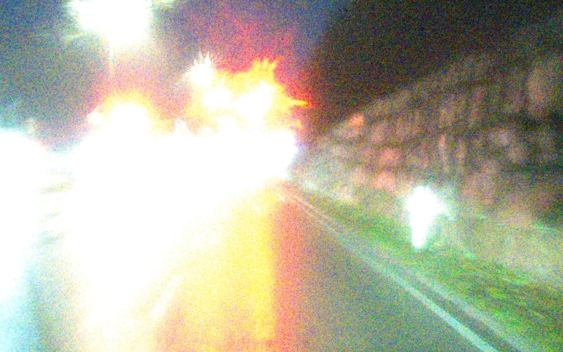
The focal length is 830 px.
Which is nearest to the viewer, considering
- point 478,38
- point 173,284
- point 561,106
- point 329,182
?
point 561,106

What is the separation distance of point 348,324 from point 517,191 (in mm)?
3933

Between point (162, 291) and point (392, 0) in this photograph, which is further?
point (392, 0)

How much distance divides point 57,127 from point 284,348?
2302cm

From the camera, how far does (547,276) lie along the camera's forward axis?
9.43 m

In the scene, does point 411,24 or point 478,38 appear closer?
point 478,38

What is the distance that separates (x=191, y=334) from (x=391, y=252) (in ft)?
22.6

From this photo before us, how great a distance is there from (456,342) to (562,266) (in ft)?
7.36

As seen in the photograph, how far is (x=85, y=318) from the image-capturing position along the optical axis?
8170 mm

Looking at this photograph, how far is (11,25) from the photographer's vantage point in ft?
91.9

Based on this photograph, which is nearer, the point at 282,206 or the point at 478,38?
the point at 478,38

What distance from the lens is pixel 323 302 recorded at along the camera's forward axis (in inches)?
368

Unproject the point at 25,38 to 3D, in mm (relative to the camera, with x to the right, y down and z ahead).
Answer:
(-8706, -4465, 28250)

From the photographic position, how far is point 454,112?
14.6 meters

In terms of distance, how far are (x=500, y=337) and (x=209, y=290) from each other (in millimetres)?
3609

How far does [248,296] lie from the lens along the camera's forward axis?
9.71 metres

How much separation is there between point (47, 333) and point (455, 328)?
3.83m

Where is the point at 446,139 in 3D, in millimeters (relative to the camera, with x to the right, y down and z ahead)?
(2902, -607, 14678)

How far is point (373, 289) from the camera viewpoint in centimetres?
1040

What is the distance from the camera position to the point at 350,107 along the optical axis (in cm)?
5275

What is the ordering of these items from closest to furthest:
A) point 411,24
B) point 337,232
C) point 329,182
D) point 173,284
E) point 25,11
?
1. point 173,284
2. point 337,232
3. point 25,11
4. point 411,24
5. point 329,182

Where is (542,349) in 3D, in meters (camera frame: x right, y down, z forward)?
(2.13, 1.35, 6.85)

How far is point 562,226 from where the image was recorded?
9174 mm
